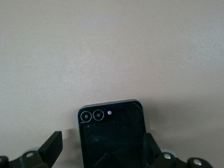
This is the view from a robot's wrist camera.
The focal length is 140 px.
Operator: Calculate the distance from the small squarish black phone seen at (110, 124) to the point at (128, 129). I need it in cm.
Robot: 2.1
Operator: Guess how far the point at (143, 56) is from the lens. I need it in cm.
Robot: 16.8
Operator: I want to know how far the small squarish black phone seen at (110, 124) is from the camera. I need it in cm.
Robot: 15.5
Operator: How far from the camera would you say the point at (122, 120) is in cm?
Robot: 15.5
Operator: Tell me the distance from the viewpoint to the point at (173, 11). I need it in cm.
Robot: 17.1
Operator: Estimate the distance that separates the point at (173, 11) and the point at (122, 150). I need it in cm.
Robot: 17.8
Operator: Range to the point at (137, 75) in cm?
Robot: 16.7
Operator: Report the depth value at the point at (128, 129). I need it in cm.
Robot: 15.5
